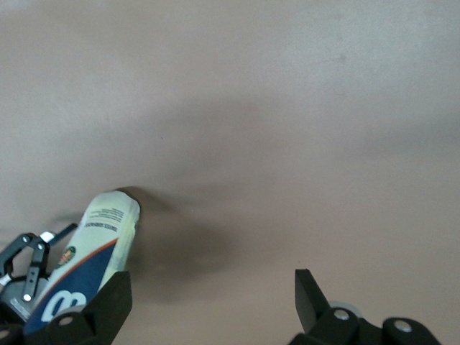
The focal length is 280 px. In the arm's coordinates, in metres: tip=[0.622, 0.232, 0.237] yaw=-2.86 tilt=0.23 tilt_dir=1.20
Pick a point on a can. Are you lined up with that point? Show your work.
Can: at (93, 244)
Going straight down, the gripper lands at: (246, 166)
Error right in the picture ≈ -0.160 m
Error up in the picture ≈ -0.060 m
Picture right, in the arm's axes = (cos(yaw), sin(yaw)) = (cos(-2.86), sin(-2.86)) = (-0.961, -0.278)
Picture up, in the arm's axes = (-sin(yaw), cos(yaw)) = (0.278, -0.961)
Move = error right × picture right + error up × picture up = -0.160 × (-0.961, -0.278) + (-0.060) × (0.278, -0.961) = (0.137, 0.102) m
New position = tip + move = (0.622, 0.232) + (0.137, 0.102) = (0.759, 0.334) m
Distance to move = √(0.137² + 0.102²) = 0.171 m
Lined up (within 0.02 m)? 0.171 ≥ 0.02, so no
